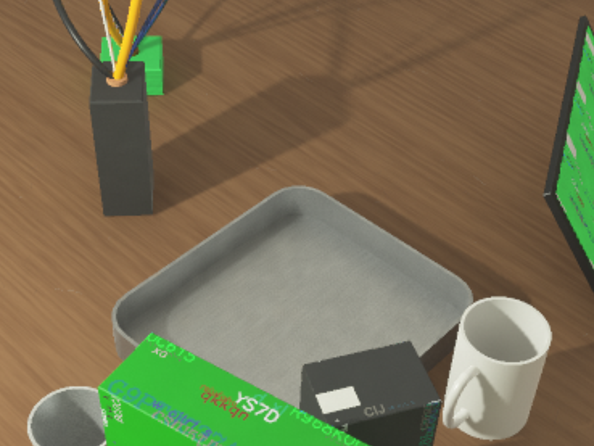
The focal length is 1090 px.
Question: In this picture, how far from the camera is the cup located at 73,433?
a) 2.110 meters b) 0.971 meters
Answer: b)

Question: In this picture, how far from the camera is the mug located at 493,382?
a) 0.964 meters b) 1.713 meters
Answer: a)

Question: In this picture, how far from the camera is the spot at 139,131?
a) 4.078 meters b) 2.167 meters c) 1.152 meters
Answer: c)

